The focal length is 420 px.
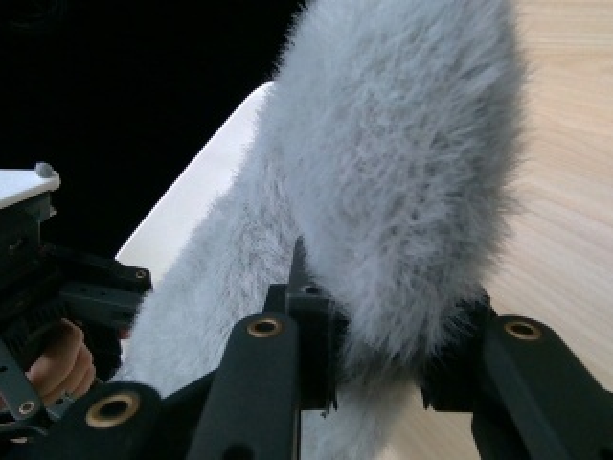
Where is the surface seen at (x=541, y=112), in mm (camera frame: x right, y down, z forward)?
(192, -96, 329)

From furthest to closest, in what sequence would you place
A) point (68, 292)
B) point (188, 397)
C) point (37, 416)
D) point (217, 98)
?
point (217, 98) > point (68, 292) > point (37, 416) > point (188, 397)

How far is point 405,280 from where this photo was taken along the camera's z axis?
0.236 ft

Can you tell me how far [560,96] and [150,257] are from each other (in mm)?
427

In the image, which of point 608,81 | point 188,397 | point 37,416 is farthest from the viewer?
point 608,81

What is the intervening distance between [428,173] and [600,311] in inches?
9.22

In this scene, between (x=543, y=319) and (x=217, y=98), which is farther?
(x=217, y=98)

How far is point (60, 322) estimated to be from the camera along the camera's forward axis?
241 millimetres

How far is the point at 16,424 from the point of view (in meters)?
0.167

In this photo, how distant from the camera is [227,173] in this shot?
1.549 ft

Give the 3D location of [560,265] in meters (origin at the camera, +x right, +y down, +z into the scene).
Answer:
(0.166, 0.023, 0.263)

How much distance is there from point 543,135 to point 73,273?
1.110ft

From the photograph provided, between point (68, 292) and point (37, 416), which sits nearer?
point (37, 416)

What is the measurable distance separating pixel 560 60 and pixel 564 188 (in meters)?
0.133

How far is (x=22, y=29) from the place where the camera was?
2.696 ft

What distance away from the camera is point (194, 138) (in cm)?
105.2

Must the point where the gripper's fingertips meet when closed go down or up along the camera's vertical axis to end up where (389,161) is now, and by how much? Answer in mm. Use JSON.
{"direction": "up", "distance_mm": 18}

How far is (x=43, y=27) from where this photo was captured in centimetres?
83.5

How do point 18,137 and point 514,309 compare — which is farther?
point 18,137

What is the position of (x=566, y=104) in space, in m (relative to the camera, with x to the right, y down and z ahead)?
(0.206, -0.100, 0.318)

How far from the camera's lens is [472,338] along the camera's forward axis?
74 mm

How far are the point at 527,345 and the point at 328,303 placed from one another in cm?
3.4

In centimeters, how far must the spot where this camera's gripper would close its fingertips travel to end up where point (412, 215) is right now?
4.2

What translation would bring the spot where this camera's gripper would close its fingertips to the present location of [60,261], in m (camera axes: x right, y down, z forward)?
(-0.146, 0.010, 0.117)

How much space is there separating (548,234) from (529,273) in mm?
31

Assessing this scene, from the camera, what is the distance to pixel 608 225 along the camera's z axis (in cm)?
25.6

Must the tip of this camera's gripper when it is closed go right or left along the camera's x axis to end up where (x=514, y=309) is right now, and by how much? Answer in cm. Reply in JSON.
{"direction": "right", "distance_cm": 12.3}
